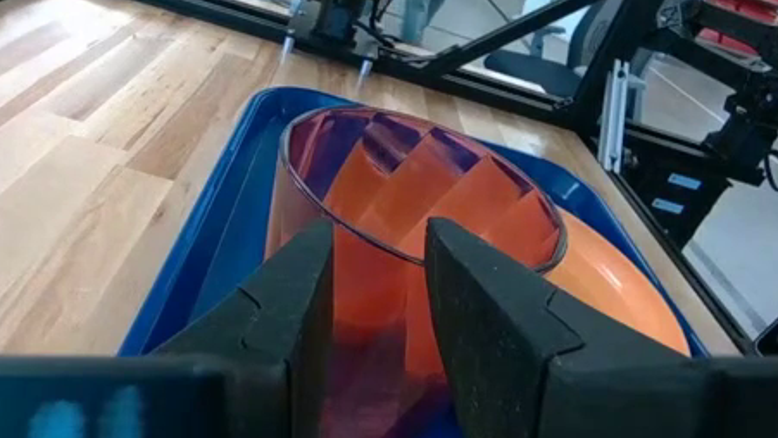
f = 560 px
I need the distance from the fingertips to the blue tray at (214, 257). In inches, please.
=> 10.6 inches
